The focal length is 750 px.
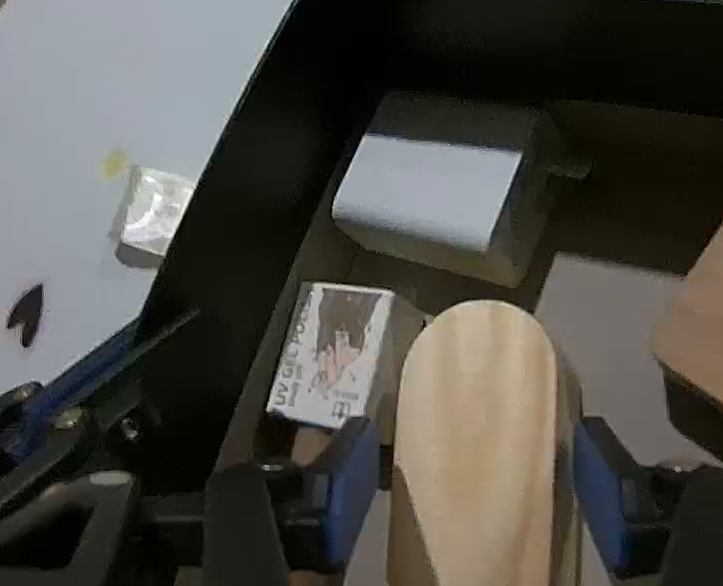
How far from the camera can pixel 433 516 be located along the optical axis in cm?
12.2

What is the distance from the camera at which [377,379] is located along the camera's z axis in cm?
18.7

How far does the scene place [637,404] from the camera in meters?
0.175

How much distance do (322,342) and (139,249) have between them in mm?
124

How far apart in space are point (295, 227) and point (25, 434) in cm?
9.2

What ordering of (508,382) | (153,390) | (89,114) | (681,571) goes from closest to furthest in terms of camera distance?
(681,571) < (508,382) < (153,390) < (89,114)

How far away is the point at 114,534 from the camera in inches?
3.12

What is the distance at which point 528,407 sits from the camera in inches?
5.10

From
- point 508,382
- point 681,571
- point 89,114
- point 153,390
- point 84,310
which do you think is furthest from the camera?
point 89,114

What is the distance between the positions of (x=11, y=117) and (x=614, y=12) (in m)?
0.368

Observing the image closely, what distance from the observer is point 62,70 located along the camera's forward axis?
1.263 feet

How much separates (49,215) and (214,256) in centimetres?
18.9

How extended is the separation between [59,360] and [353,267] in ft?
0.489

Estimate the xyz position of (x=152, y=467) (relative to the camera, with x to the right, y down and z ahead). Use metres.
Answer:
(-0.050, 0.041, 0.170)

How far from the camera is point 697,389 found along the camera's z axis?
0.151m

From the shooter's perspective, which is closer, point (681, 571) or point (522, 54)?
point (681, 571)

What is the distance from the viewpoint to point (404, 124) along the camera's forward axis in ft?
0.671

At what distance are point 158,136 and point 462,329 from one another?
0.707 feet

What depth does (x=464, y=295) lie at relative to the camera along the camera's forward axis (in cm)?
20.6

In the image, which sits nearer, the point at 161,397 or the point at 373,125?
the point at 161,397

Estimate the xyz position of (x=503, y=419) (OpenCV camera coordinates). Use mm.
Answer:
(25, 22, 129)

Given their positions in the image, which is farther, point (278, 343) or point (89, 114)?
point (89, 114)

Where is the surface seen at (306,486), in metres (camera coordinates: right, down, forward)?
(-0.008, 0.027, 0.102)
